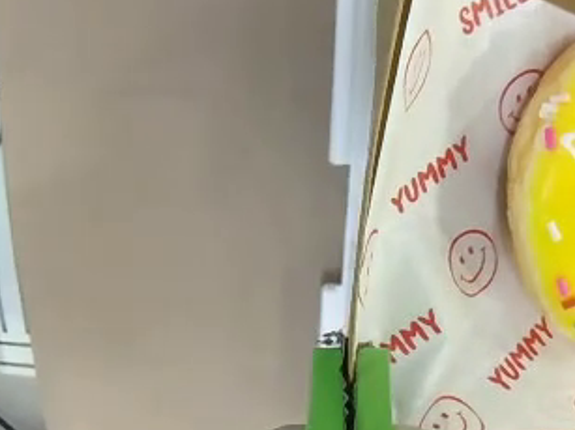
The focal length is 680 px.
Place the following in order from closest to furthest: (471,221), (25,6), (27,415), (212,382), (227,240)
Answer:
(471,221)
(25,6)
(227,240)
(212,382)
(27,415)

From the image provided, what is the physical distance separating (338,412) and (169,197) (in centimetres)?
40.5

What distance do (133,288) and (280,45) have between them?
0.751 feet

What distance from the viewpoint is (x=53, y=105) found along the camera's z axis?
486 mm

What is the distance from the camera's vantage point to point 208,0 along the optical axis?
0.46 m

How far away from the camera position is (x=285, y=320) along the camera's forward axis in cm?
55.5

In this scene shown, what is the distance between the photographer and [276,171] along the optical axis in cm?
50.5

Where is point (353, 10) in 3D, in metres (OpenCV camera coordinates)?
(0.043, -0.136, 0.434)

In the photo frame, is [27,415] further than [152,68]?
Yes

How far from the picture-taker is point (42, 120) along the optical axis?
49.1 cm

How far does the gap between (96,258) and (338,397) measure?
1.433ft

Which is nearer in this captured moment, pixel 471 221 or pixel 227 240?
pixel 471 221

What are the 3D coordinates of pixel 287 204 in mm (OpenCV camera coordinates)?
(0, -8, 515)

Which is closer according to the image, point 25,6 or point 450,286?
point 450,286

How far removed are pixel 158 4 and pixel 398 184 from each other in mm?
350

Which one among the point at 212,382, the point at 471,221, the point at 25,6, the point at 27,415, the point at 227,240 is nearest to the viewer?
the point at 471,221

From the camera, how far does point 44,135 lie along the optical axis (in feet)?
1.62

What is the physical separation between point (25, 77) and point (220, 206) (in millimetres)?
179

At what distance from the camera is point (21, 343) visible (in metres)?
0.74

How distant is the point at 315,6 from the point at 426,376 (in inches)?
13.46

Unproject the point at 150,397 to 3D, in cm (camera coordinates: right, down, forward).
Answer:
(-12.4, 16.4, 58.7)

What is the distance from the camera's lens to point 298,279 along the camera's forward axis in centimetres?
54.0

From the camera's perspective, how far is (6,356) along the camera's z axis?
0.75 m
